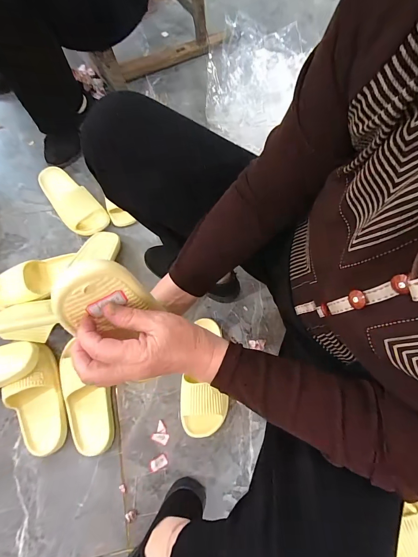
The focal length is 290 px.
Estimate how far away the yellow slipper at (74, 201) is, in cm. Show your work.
Edges: (41, 170), (100, 231)
Physical span parallel to the image plane ≈ 22.9 cm
Apparent span = sqrt((100 - 41)^2 + (231 - 170)^2) = 85 px
Depth = focal length * physical span / apparent span = 290 * 22.9 / 85 = 78.1 cm
